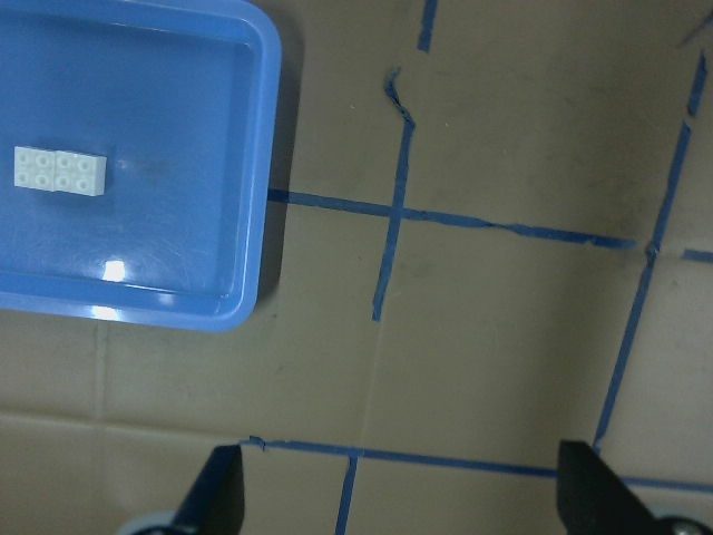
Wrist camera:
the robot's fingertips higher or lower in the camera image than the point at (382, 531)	higher
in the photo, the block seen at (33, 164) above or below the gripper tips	above
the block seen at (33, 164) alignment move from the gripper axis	left: 275mm, then up: 112mm
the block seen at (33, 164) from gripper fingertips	402mm
